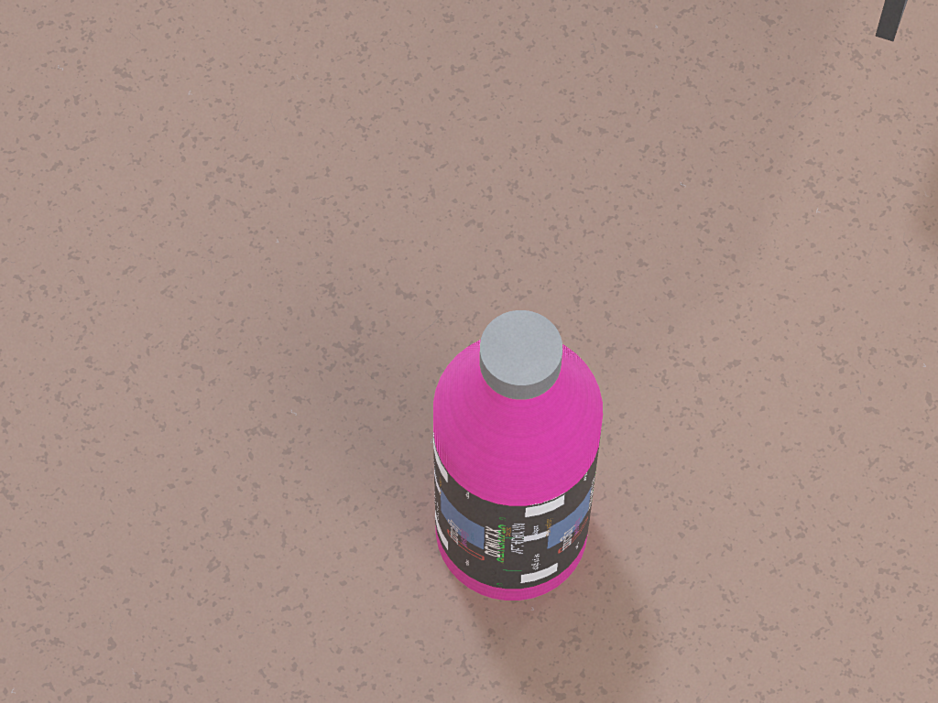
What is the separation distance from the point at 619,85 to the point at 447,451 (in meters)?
0.28

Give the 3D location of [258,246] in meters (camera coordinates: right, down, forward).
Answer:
(-0.094, -0.047, 1.165)

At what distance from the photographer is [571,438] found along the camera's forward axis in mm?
974

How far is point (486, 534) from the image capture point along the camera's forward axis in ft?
3.38

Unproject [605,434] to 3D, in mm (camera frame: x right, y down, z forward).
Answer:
(59, 36, 1128)

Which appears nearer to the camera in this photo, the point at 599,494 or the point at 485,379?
the point at 485,379

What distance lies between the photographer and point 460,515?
1029 mm

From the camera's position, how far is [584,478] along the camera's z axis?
100.5 centimetres

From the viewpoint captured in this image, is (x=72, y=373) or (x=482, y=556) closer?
(x=482, y=556)

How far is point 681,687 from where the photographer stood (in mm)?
1081

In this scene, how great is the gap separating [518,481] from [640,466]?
6.14 inches

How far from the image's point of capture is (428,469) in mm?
1121

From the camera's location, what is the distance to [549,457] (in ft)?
3.19

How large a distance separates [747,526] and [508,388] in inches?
8.28

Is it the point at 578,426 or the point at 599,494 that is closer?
the point at 578,426

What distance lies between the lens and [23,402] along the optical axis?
1134 millimetres

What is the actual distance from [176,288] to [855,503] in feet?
1.03
